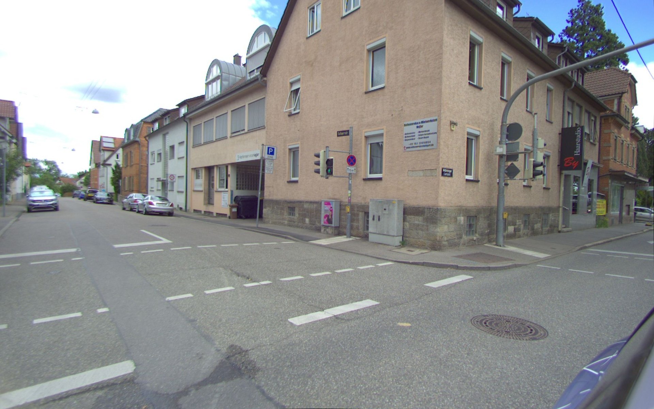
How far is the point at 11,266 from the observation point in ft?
22.6

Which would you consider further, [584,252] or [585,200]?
[585,200]

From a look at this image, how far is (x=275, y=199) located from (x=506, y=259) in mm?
10687

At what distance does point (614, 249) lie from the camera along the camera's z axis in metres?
12.0

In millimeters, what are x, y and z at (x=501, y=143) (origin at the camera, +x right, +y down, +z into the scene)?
(5938, -1827, 11205)

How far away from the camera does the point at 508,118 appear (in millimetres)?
12535

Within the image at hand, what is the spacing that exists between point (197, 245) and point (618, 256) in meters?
12.6

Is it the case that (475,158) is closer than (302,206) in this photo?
Yes

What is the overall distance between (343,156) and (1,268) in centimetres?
990

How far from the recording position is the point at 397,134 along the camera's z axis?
433 inches

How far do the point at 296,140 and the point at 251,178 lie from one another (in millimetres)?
8182

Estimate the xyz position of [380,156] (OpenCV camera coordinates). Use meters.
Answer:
(2.11, -1.54, 12.28)

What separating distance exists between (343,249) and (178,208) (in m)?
22.9

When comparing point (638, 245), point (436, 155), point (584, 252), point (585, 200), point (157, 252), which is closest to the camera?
point (157, 252)

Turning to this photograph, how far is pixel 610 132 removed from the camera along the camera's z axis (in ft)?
79.1

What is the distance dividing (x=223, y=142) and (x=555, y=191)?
18885 mm

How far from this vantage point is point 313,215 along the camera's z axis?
14325mm

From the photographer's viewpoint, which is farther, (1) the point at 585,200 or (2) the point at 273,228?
(1) the point at 585,200

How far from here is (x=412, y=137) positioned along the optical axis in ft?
34.6

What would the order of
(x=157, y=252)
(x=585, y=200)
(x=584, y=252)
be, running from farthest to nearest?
(x=585, y=200) > (x=584, y=252) > (x=157, y=252)

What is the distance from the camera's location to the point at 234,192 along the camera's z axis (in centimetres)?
2176

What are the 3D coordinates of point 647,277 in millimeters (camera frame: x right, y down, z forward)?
(6974, 1592, 7252)

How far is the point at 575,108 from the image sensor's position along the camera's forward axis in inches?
709
